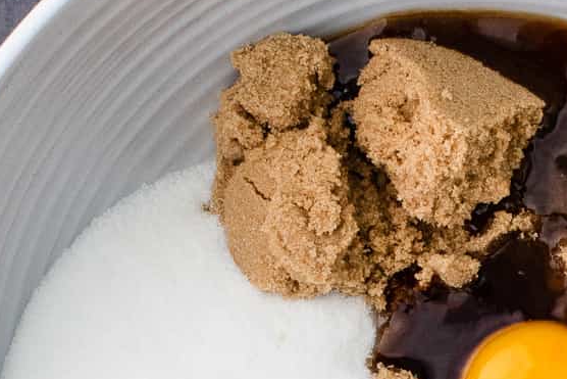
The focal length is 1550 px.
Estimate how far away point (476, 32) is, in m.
0.388
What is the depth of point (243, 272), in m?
0.370
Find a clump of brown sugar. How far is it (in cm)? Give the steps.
Position in the image: (361, 176)
Edge pixels: (214, 180), (523, 150)
Size in the image = √((523 − 214)² + (180 − 150)²) = 310 px
Actual size ≈ 7.3 cm
Depth = focal length × actual size ÷ size in the image = 1550 × 7.3 ÷ 310 = 36.5 cm
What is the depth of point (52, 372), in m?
0.371
